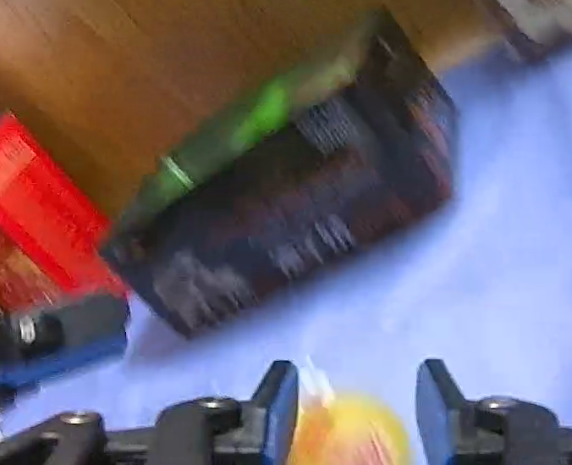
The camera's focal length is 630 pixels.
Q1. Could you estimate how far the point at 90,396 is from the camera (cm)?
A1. The z-distance from the camera to the point at 90,396 is 44.0cm.

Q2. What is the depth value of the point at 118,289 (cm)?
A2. The camera sees the point at 118,289 at a depth of 57.0cm.

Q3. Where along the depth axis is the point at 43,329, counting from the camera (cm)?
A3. From the lens, the point at 43,329 is about 20.6cm away.

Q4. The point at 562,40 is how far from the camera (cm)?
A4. The camera depth at the point at 562,40 is 34.0cm.

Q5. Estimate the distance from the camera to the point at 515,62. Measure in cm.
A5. The point at 515,62 has a depth from the camera of 37.2cm.

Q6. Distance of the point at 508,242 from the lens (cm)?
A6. From where the picture was taken, the point at 508,242 is about 24.6cm away.

